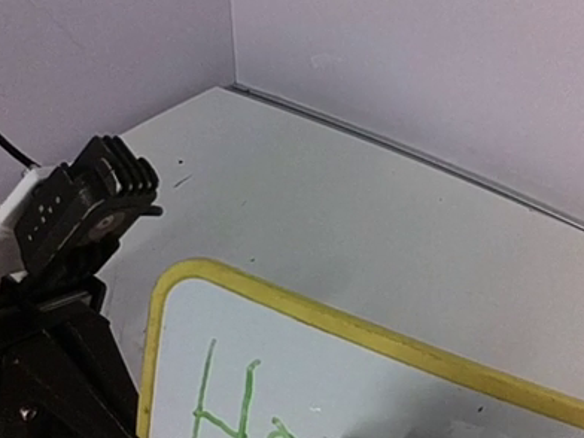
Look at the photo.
[request] Please report the distance between the lens and the spot at (197, 106).
(A) 335 mm
(B) 161 mm
(C) 696 mm
[reply] (C) 696 mm
[request] How far does the camera sit from the spot at (464, 60)?
(A) 324 mm
(B) 203 mm
(C) 518 mm
(D) 127 mm
[reply] (C) 518 mm
[request] Report the depth value at the spot at (140, 146).
(A) 621 mm
(B) 364 mm
[reply] (A) 621 mm
[request] Depth reading at the spot at (411, 206)?
(A) 361 mm
(B) 710 mm
(C) 996 mm
(D) 507 mm
[reply] (D) 507 mm
